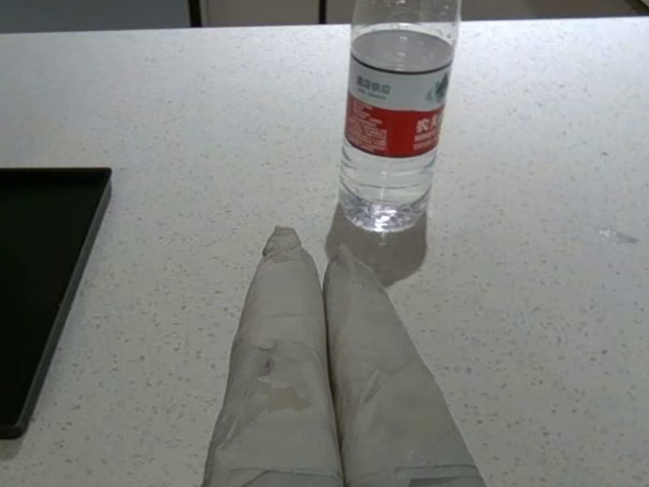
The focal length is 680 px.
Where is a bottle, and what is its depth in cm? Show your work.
Pixel: (399, 96)
Edge pixels: (348, 81), (446, 93)
Apparent size = sqrt((446 - 348)^2 + (93 - 81)^2) = 99 px
Real size: about 5.9 cm
Depth = focal length * real size / apparent size = 680 * 5.9 / 99 = 40.5 cm
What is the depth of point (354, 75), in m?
0.414
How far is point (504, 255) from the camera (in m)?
0.444
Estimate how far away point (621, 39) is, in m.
0.677
